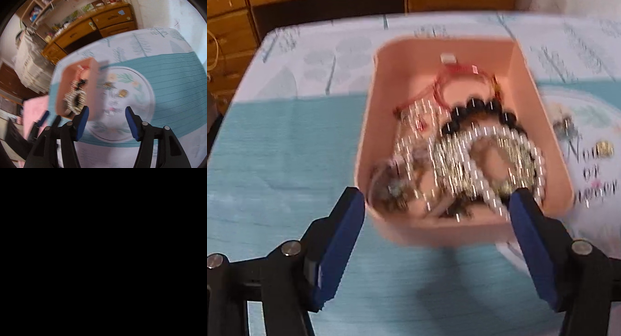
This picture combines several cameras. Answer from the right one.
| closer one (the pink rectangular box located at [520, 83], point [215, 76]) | The pink rectangular box located at [520, 83]. |
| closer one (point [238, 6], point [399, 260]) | Point [399, 260]. |
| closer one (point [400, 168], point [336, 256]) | Point [336, 256]. |
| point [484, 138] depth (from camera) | 0.20 meters. |
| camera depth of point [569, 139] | 0.22 meters. |
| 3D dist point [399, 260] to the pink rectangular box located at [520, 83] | 0.17 meters. |
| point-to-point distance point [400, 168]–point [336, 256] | 0.12 meters. |
